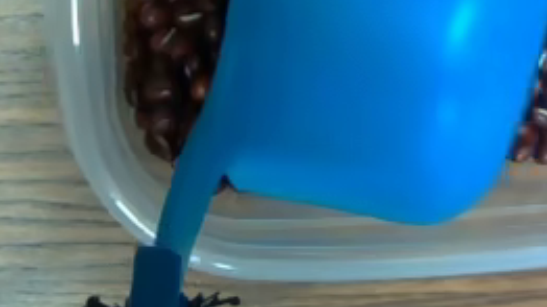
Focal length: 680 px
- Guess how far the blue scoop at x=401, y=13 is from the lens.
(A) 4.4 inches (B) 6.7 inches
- A
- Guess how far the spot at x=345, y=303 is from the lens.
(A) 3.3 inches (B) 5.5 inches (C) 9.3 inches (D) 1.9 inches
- C
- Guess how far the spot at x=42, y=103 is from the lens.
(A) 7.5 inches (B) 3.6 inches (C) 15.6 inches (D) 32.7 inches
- A
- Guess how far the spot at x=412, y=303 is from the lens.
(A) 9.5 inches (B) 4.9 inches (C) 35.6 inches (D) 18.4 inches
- A
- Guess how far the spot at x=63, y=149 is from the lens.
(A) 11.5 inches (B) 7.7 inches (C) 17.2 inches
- B
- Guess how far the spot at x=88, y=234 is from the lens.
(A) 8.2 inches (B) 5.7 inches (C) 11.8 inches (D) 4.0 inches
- A
